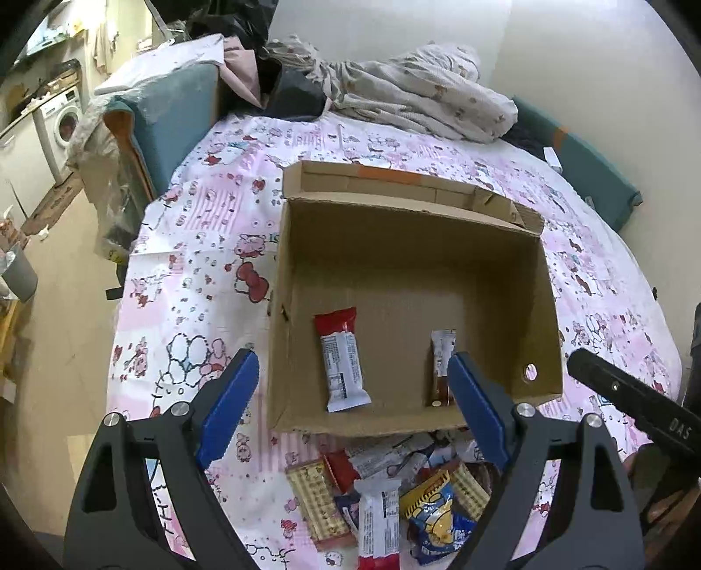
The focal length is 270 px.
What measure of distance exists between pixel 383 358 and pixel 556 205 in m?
0.776

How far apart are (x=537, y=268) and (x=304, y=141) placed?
0.581 metres

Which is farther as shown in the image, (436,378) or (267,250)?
(267,250)

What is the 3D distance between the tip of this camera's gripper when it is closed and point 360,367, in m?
0.148

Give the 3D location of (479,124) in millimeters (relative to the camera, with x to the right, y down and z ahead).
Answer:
(484, -598, 823)

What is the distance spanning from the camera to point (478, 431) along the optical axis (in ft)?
0.245

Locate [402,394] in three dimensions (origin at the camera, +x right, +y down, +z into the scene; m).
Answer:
(0.052, 0.118, 0.261)

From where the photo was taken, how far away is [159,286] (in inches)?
11.80

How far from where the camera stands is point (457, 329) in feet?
0.987

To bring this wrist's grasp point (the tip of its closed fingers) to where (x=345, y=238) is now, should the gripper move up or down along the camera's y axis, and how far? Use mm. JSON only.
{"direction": "up", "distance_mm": 77}

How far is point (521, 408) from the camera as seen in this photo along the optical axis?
2.63 inches

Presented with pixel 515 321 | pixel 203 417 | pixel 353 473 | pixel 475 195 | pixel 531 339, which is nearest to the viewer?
pixel 203 417

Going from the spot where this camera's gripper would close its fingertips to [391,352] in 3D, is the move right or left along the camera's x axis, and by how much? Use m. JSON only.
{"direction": "right", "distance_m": 0.041}

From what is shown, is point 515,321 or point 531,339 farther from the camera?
point 515,321

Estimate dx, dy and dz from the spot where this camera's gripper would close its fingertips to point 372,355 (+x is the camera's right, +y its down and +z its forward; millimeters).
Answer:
(21, 43, 145)

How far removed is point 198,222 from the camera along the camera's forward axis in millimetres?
370

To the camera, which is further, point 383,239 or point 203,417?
point 383,239

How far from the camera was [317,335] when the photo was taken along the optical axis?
27.5 cm

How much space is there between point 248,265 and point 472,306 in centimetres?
29.4

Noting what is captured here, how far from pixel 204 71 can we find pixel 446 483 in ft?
2.843

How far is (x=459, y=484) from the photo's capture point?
0.193 metres

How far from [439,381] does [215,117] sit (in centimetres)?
85.8

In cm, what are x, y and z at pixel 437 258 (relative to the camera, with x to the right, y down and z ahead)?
(10.2, -2.6, 31.1)

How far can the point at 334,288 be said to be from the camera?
0.298 meters

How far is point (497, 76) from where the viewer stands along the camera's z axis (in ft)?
3.873

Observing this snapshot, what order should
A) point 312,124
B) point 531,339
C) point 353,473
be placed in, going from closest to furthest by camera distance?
point 353,473, point 531,339, point 312,124

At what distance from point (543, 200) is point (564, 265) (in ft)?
0.983
